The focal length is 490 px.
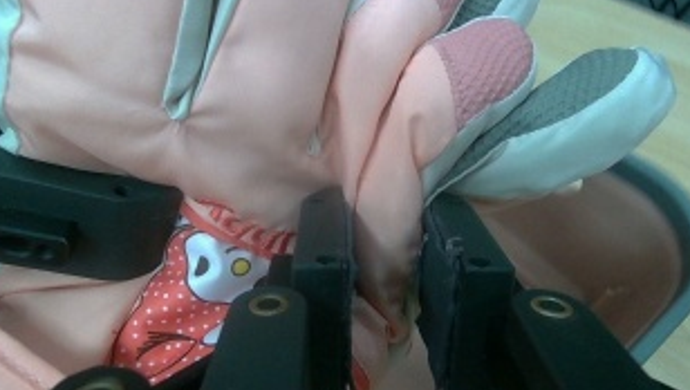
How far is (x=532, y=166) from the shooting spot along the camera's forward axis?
0.091m

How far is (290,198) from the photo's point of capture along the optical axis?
0.320ft

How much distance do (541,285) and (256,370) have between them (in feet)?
0.706

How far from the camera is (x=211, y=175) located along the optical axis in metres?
0.093

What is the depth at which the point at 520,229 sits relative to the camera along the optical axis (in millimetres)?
248

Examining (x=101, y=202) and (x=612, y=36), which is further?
(x=612, y=36)

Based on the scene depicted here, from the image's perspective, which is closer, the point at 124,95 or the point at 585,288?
the point at 124,95

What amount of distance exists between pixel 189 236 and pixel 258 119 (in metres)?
0.028

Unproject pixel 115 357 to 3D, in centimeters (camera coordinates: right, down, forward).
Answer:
(-4.7, 3.3, 9.8)

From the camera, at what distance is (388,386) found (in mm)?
221

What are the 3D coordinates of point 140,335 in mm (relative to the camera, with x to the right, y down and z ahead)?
(-41, 28, 95)

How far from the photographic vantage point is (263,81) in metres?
0.087

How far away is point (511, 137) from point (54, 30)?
81 mm

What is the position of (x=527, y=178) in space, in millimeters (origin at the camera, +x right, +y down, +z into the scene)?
(34, -3, 92)

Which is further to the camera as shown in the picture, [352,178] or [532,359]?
[352,178]

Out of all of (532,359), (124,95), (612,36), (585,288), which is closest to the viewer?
(532,359)

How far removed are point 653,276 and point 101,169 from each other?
18.3 cm

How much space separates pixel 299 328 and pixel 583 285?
20.7 cm

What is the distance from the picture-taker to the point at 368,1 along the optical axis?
0.289 ft

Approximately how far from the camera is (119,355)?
9.7 centimetres

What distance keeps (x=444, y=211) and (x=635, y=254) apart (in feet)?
0.449

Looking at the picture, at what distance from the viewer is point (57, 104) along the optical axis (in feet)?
0.269

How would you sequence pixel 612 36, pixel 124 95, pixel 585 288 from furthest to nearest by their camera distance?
pixel 612 36 → pixel 585 288 → pixel 124 95
